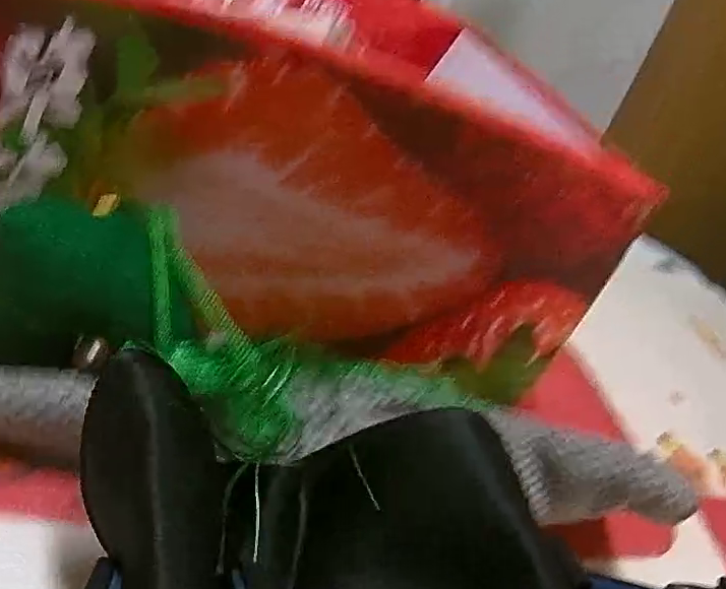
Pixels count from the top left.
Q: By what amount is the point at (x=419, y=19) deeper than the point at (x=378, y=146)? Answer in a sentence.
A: Depth difference is 202 millimeters.
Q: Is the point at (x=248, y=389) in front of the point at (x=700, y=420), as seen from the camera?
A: yep
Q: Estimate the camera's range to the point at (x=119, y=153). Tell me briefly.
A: Maybe 232 millimeters.
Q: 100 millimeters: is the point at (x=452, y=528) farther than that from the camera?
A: yep
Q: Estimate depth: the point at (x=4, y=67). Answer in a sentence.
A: It's 204 millimeters away.
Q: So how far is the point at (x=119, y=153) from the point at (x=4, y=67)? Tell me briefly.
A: Looks like 47 millimeters.
